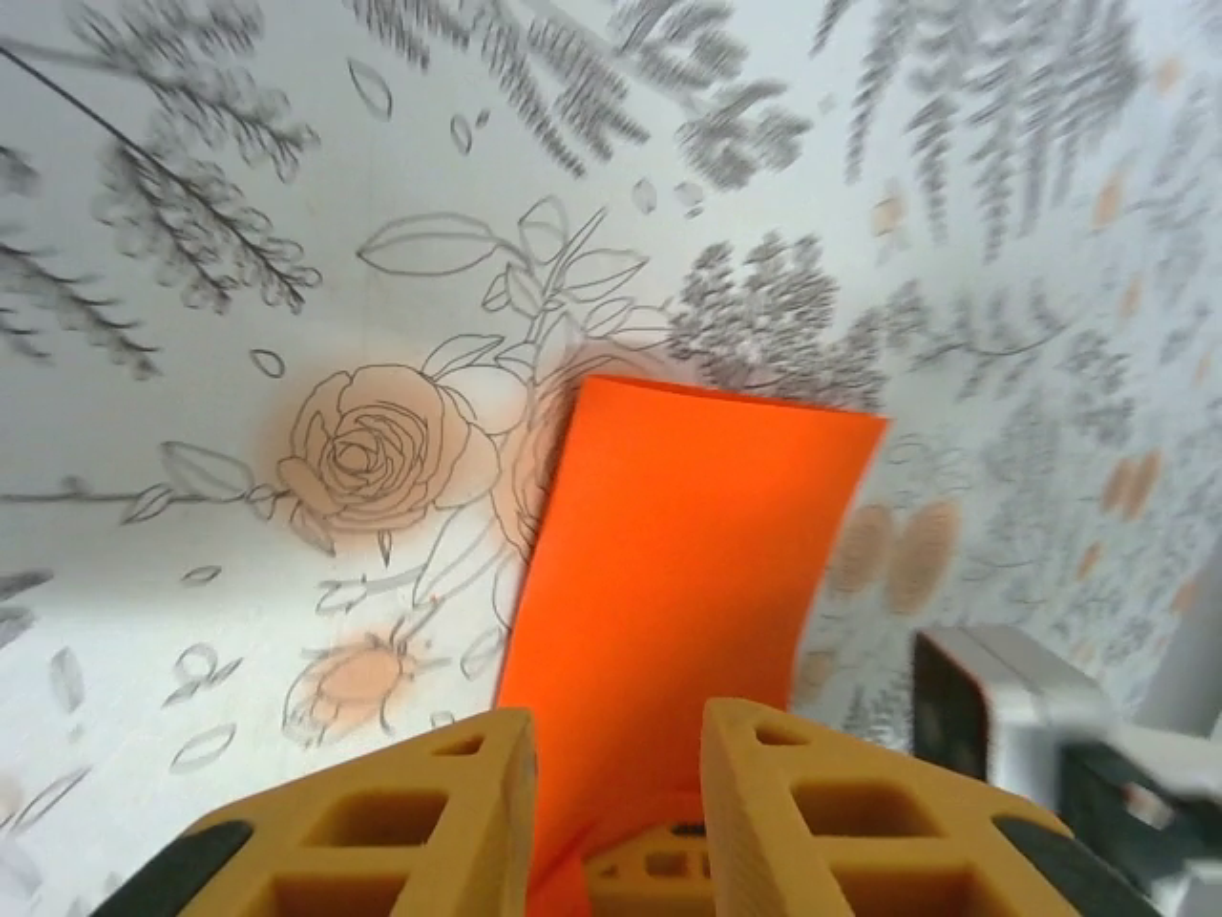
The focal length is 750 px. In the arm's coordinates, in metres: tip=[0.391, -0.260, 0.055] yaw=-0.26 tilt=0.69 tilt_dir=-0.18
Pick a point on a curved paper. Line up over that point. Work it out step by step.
Curved paper: pixel (688, 535)
Spot straight below the gripper: (447, 592)
Error right in the picture: about 0.053 m
Error up in the picture: about -0.006 m, ignoring height (the point only appears above the landing spot because of the viewpoint)
Picture right, in the arm's axes = (cos(yaw), sin(yaw)) = (cos(-0.26), sin(-0.26)) = (0.966, -0.257)
Picture up, in the arm's axes = (-sin(yaw), cos(yaw)) = (0.257, 0.966)
Move = error right * picture right + error up * picture up = 0.053 * (0.966, -0.257) + (-0.006) * (0.257, 0.966) = (0.050, -0.019) m
New position = tip + move = (0.391, -0.260) + (0.050, -0.019) = (0.441, -0.279) m
Length of the move = sqrt(0.050^2 + (-0.019)^2) = 0.053 m
Already lined up (within 0.02 m)? 0.053 >= 0.02, so no
